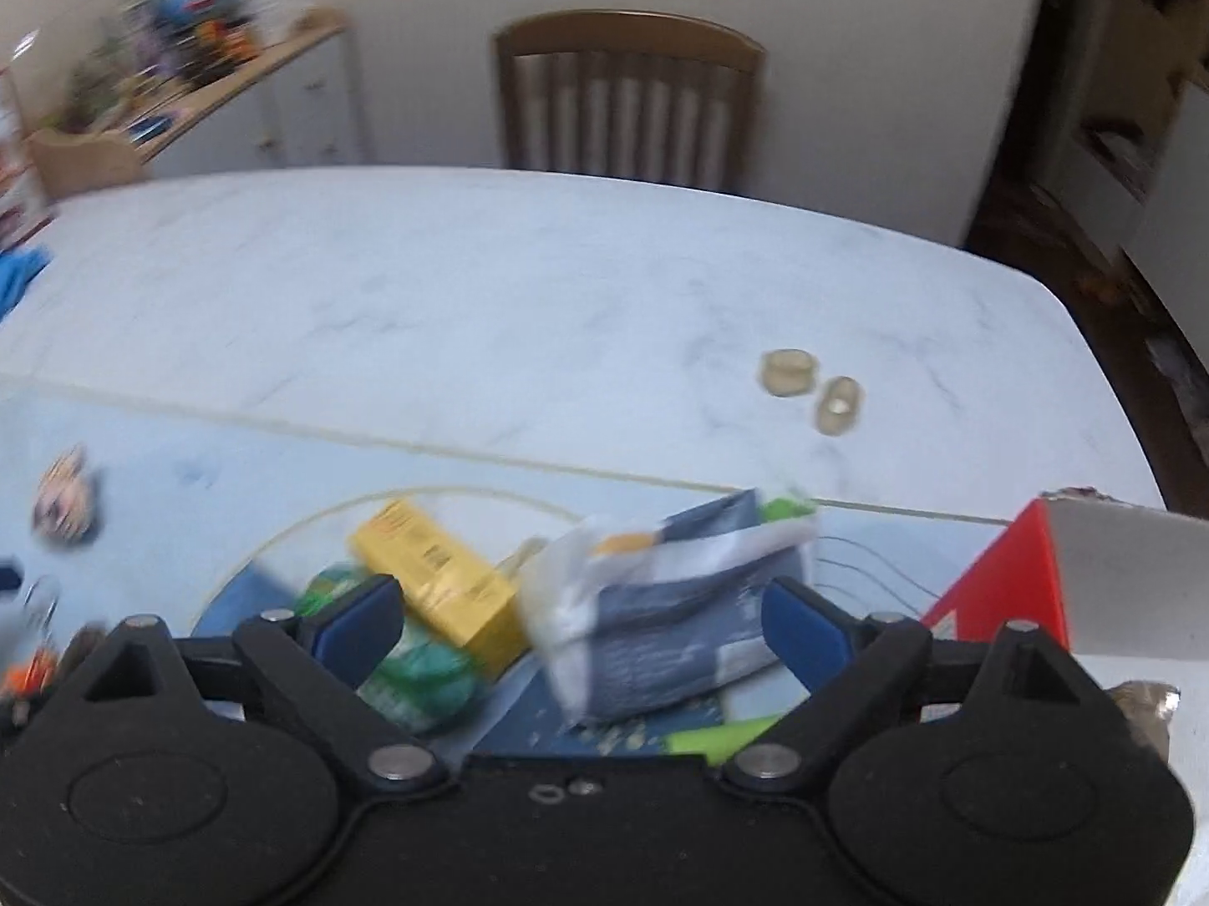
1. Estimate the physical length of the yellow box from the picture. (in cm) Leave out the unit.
8.4
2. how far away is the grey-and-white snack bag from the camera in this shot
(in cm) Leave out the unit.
20.4
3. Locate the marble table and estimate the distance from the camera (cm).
(515, 285), 39.9 cm
